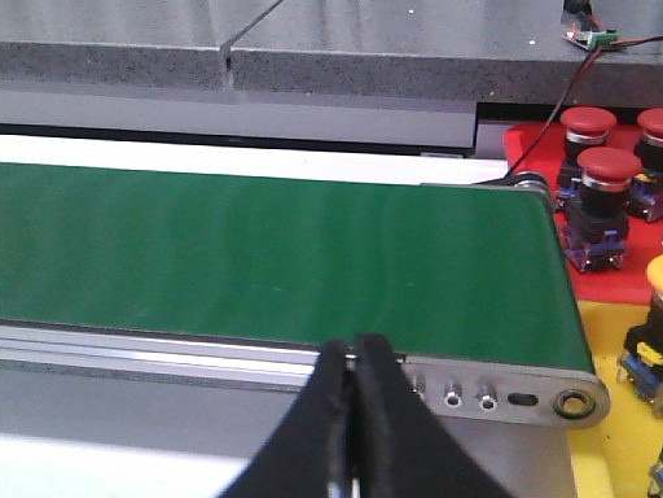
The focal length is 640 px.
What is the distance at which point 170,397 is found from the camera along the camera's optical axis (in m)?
0.343

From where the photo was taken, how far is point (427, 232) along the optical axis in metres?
0.343

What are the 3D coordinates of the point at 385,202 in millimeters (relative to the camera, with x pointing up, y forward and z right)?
(27, 371, 32)

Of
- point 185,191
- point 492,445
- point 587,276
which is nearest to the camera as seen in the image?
point 492,445

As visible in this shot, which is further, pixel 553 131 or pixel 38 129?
pixel 38 129

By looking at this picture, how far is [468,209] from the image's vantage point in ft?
1.188

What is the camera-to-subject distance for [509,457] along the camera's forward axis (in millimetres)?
306

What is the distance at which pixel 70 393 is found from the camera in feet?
1.140

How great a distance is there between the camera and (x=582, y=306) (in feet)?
1.150

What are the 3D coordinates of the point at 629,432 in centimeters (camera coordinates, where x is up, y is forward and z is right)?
(-8.8, 31.0, 14.3)

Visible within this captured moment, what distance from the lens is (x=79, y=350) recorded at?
0.950 ft

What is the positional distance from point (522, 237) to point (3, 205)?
11.67 inches

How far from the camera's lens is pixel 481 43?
21.74 inches

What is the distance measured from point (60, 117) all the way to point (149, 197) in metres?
0.314

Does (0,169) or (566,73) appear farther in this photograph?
(566,73)

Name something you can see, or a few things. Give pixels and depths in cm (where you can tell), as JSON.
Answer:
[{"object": "red tray", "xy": [544, 152]}, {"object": "green conveyor belt", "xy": [251, 257], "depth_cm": 32.7}, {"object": "yellow tray", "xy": [606, 332], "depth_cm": 35.1}]

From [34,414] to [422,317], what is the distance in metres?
0.205

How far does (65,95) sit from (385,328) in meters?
0.472
